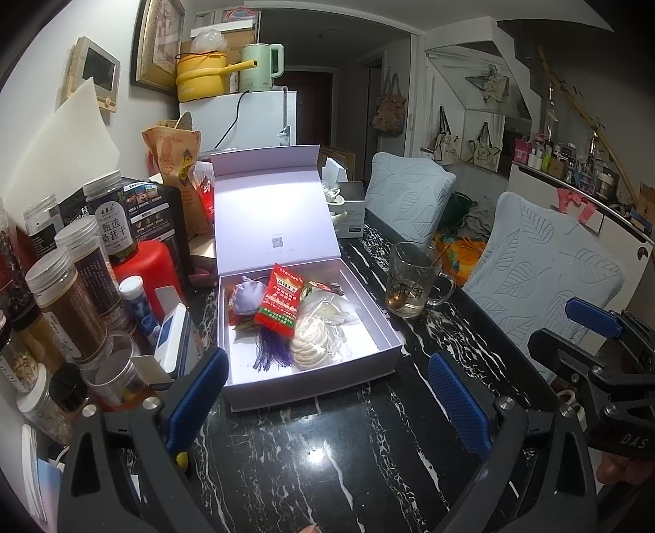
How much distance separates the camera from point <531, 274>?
around 496 millimetres
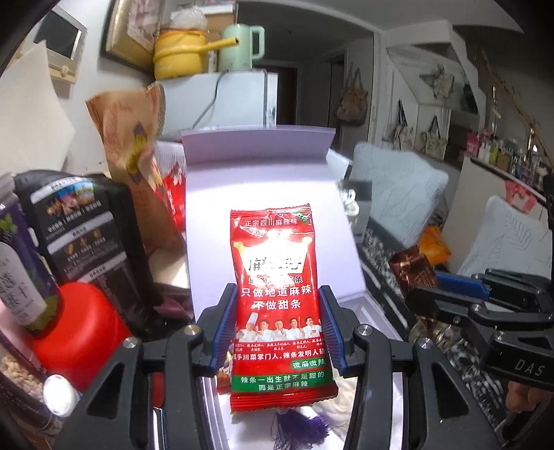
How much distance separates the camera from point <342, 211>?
around 298 millimetres
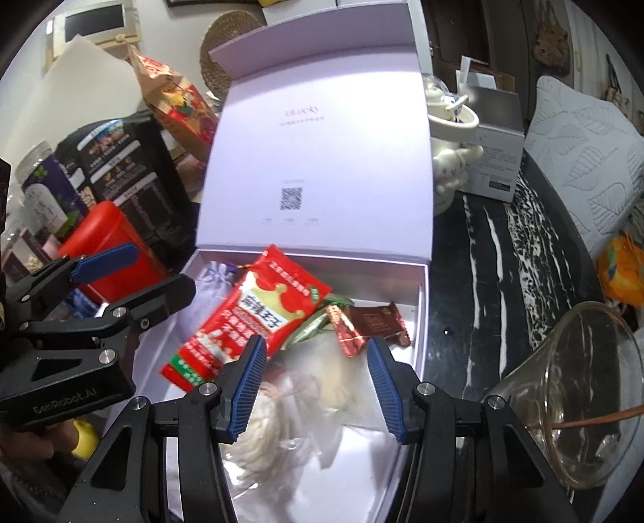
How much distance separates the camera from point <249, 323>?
around 167 millimetres
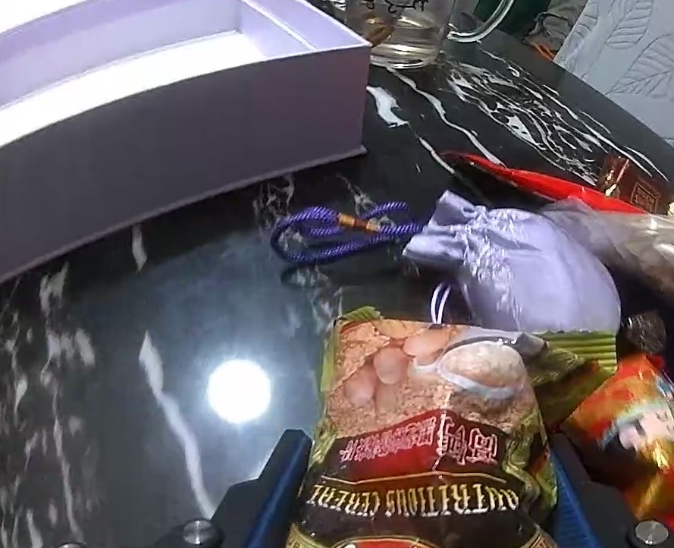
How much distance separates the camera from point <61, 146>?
around 149 millimetres
